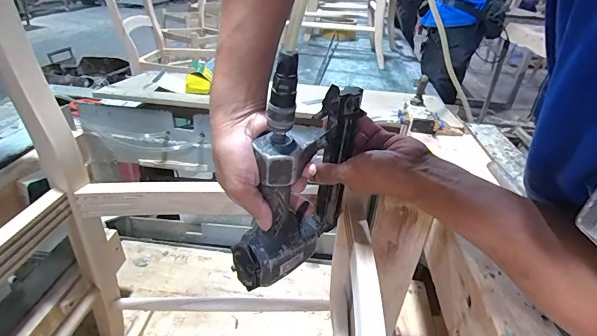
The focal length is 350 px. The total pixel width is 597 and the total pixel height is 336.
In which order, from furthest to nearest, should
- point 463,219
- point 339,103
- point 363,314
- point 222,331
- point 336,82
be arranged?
1. point 336,82
2. point 222,331
3. point 339,103
4. point 363,314
5. point 463,219

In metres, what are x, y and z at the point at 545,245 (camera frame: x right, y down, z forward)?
(0.180, 0.056, 0.255)

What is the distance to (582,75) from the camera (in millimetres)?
198

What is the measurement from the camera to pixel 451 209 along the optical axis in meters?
0.317

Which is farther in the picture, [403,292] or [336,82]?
[336,82]

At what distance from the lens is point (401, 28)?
2540 mm

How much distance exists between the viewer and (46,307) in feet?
1.833

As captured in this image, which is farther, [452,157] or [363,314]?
[452,157]

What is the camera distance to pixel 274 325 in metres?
0.776

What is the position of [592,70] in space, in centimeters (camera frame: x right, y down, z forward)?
(16.1, -5.3, 19.1)

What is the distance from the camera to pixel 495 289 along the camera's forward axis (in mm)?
343

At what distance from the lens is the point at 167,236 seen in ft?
3.304

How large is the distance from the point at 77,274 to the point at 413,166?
0.605 m

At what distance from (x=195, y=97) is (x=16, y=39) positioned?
413 millimetres

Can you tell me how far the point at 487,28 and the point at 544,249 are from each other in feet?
4.421

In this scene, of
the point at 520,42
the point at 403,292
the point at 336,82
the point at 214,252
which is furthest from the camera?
the point at 520,42

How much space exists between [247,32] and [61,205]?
36.1cm

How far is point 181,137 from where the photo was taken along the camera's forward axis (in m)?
0.834

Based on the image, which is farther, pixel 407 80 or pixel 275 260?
pixel 407 80

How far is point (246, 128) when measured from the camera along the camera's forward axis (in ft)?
1.158

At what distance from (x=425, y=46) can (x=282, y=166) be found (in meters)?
1.265

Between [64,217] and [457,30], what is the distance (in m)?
1.383

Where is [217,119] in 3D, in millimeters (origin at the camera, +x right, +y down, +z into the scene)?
(-80, -49, 349)
